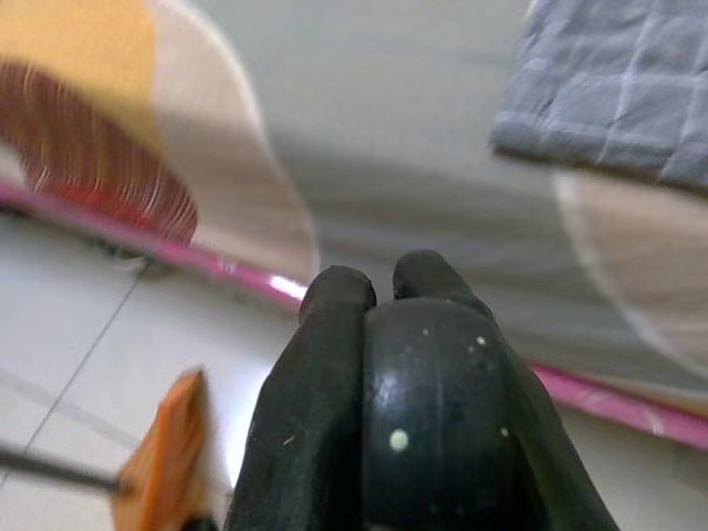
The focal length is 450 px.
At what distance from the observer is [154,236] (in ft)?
1.781

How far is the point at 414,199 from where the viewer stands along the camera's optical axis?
0.329 m

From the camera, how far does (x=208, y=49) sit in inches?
15.03

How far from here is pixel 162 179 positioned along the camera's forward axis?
46.2cm

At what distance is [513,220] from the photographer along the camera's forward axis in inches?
11.91

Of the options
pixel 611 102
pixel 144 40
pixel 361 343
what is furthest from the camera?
pixel 144 40

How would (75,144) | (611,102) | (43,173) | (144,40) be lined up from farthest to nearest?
(43,173), (75,144), (144,40), (611,102)

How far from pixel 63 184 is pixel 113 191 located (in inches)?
3.65

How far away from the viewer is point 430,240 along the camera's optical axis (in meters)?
0.352

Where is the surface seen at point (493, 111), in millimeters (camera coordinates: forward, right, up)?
(313, 94, 100)

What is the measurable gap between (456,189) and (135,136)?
0.302 meters

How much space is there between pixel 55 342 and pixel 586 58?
0.980 meters

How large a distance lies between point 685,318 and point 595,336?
0.061 meters

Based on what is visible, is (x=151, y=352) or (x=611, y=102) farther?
(x=151, y=352)

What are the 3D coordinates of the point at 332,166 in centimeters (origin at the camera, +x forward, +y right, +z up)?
(34.2, -1.8, 6.8)

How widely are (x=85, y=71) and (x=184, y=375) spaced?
54.7 cm

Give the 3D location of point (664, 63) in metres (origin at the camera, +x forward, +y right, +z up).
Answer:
(0.274, 0.185, 0.116)

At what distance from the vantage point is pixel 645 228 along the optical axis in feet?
0.913

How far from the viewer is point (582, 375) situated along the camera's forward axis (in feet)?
1.317

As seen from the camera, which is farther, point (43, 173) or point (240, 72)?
point (43, 173)

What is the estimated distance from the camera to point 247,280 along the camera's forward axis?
515mm

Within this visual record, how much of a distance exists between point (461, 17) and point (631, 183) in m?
0.193

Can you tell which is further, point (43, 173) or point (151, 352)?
point (151, 352)
